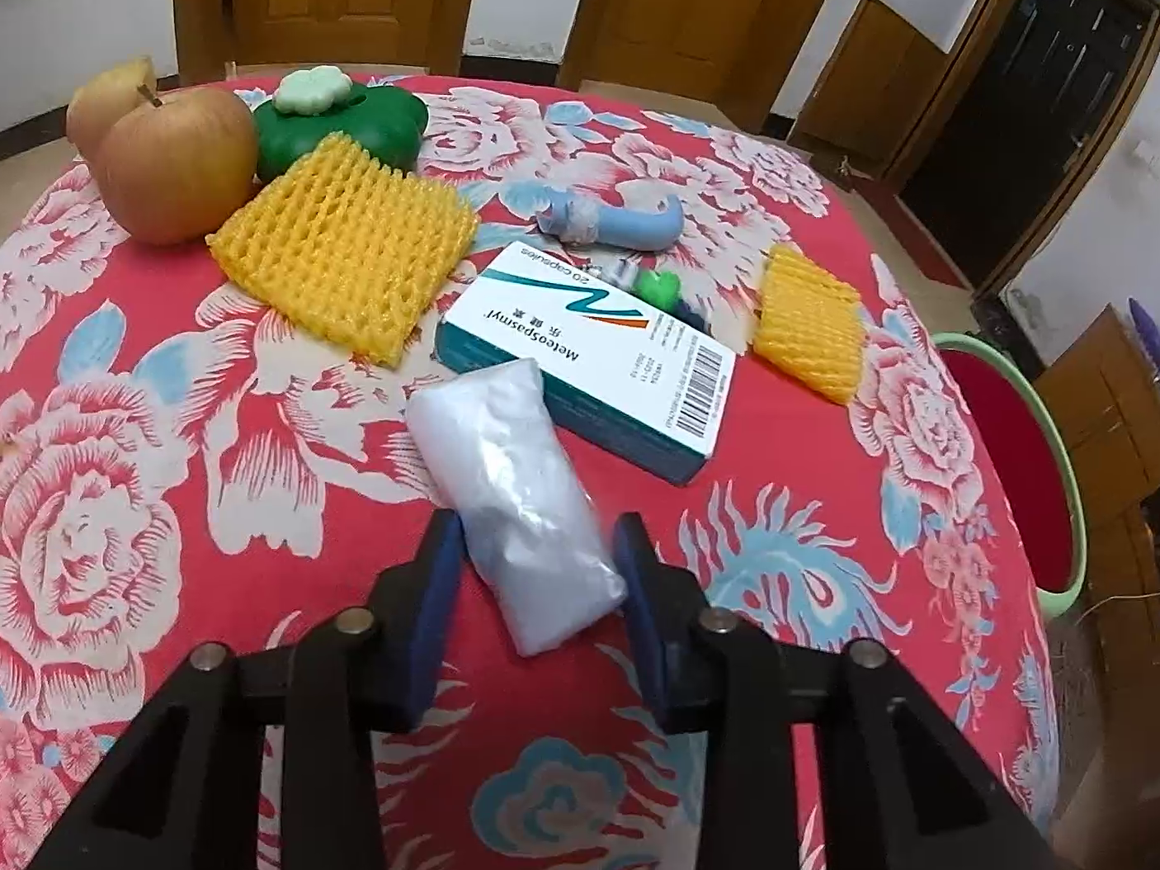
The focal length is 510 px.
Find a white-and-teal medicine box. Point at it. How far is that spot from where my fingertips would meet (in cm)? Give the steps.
Where the fingertips would meet: pixel (543, 527), depth ≈ 13.1 cm
White-and-teal medicine box: pixel (592, 361), depth ≈ 14.9 cm
Ahead = object depth - fingertip depth = 14.9 - 13.1 = 1.8 cm
Right of the fingertips ≈ 1.5 cm
Down from the fingertips ≈ -4.5 cm
Total distance = √(ahead² + right² + down²) = √(1.8² + 1.5² + (-4.5)²) = 5.1 cm
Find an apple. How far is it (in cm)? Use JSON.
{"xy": [173, 167], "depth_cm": 13.2}
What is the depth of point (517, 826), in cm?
8.8
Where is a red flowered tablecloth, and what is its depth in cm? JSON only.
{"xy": [137, 477], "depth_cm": 11.3}
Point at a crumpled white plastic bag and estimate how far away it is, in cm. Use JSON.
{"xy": [511, 486], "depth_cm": 11.3}
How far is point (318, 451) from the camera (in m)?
0.134
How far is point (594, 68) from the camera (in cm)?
175.5
